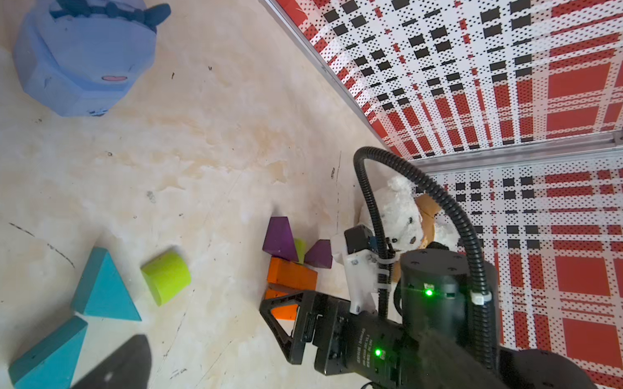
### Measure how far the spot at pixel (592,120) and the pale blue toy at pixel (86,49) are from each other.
0.822 meters

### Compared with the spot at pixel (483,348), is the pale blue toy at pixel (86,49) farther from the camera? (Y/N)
N

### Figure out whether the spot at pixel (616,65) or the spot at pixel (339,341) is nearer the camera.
The spot at pixel (339,341)

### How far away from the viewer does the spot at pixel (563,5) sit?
0.407 meters

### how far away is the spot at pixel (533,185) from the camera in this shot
0.713 meters

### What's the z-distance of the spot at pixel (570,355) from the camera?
0.595 meters

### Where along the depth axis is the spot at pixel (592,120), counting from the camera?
0.609 meters

